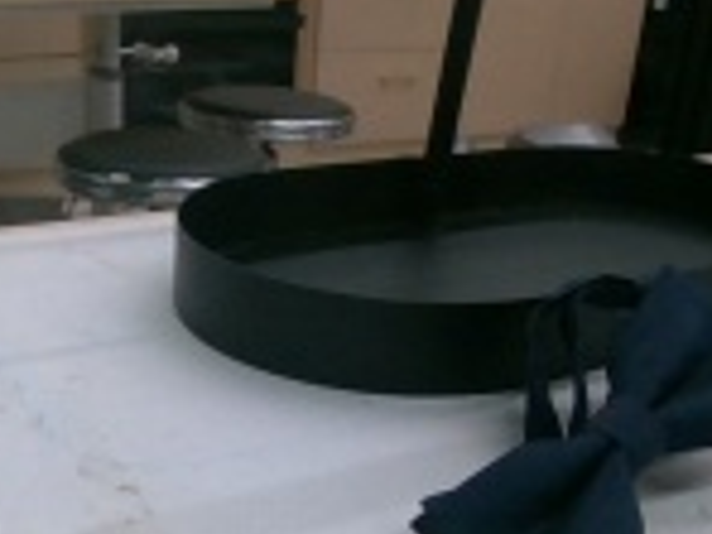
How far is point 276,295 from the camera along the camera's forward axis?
1.017ft

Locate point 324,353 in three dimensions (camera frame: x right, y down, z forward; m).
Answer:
(-0.010, 0.026, 0.310)

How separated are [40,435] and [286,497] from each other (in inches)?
2.75

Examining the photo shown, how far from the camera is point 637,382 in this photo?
26.5 centimetres

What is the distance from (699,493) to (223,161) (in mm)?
1314

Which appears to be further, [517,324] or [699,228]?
[699,228]

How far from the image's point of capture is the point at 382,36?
9.995 ft

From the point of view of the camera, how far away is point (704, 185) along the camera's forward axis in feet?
1.701

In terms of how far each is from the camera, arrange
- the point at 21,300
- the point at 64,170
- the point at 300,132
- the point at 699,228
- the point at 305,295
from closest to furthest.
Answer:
the point at 305,295 < the point at 21,300 < the point at 699,228 < the point at 64,170 < the point at 300,132

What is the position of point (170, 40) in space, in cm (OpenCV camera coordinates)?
(-45.1, -53.9, 256.2)

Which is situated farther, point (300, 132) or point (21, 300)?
point (300, 132)

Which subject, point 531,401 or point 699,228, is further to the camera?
point 699,228

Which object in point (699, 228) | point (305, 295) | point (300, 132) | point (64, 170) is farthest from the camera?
point (300, 132)

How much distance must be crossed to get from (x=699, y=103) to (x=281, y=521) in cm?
178.1

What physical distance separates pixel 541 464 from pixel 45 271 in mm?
224

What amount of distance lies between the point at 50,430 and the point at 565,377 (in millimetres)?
160

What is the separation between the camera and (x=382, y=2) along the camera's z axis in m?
3.008

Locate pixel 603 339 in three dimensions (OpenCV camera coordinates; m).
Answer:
(0.076, 0.023, 0.328)

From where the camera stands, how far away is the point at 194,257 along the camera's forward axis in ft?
1.086

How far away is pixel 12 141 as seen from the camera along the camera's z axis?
1969 millimetres

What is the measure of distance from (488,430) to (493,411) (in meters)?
0.013

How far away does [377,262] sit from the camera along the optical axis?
0.431 metres

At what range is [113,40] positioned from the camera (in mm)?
2033
